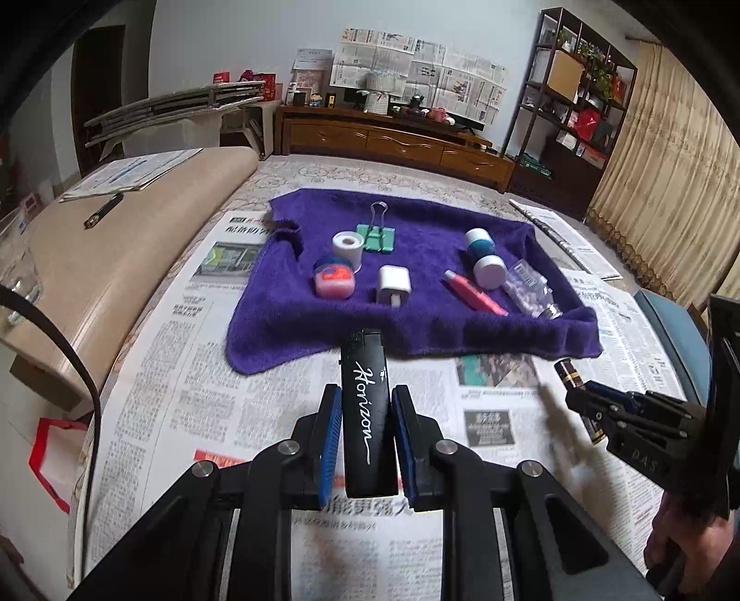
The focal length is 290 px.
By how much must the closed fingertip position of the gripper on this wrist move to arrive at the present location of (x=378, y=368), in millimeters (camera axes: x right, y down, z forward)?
(6, -14, -5)

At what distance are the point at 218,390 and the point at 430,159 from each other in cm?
213.9

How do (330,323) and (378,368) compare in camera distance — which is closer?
(378,368)

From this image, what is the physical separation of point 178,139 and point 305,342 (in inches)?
54.54

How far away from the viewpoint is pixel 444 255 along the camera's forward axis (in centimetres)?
32.1

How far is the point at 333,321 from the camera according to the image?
7.81 inches

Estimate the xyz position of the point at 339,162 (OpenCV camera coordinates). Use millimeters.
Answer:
(-185, -1119, 1762)

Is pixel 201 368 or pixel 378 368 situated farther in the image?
pixel 201 368

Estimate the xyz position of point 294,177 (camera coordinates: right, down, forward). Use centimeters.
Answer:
(-12.4, -25.3, 44.3)

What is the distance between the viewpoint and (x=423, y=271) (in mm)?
292

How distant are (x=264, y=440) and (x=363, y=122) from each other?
6.948 feet

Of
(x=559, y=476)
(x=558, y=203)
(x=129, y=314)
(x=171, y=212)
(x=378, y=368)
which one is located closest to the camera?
(x=378, y=368)

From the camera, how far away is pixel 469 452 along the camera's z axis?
0.244ft

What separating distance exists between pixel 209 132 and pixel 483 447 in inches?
64.35

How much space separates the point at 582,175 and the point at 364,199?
9.121ft

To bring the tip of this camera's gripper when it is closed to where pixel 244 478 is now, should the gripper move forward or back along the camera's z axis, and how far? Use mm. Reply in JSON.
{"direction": "back", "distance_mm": 63}

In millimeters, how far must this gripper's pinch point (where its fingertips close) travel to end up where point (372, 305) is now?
83

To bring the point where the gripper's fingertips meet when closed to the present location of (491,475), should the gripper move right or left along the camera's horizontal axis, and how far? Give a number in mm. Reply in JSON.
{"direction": "right", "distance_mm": 36}

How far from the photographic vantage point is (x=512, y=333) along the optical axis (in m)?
0.220

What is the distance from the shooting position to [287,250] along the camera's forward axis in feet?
0.772

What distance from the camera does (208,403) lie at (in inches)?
6.59

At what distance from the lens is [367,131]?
5.481 feet

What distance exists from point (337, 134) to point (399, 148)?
1.493ft

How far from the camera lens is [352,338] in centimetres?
13.5

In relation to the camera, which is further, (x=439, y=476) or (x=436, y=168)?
(x=436, y=168)

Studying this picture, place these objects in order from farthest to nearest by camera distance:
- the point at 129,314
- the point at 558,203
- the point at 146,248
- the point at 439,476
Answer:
the point at 558,203
the point at 146,248
the point at 129,314
the point at 439,476

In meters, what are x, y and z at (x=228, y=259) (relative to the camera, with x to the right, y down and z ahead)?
(-0.144, -0.066, 0.269)
